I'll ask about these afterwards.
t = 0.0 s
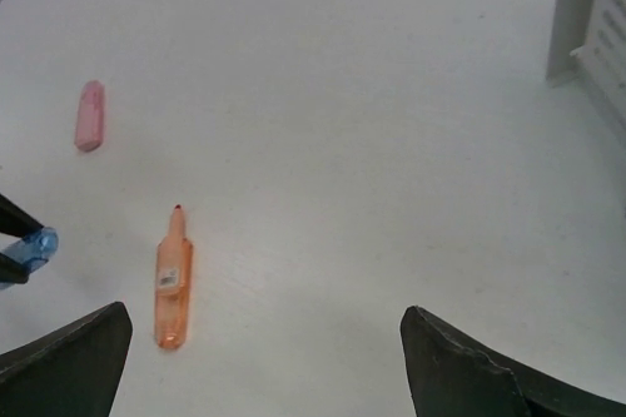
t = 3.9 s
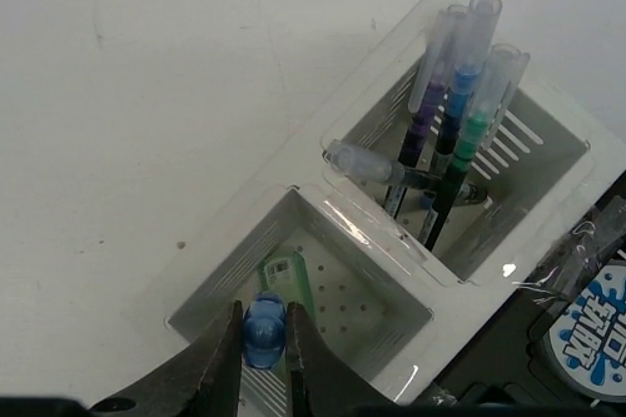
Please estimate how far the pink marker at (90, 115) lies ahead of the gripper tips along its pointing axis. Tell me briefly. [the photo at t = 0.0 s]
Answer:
About 13.0 in, forward only.
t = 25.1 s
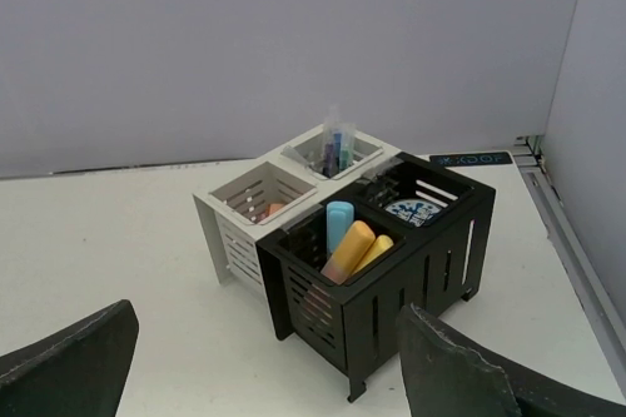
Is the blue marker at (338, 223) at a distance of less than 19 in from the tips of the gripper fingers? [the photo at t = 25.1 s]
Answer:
Yes
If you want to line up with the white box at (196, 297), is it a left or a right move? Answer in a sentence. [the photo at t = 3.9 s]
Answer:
It's left for the white box at (196, 297).
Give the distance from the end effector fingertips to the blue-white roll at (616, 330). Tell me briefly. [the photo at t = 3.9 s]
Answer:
About 6.7 in straight-line.
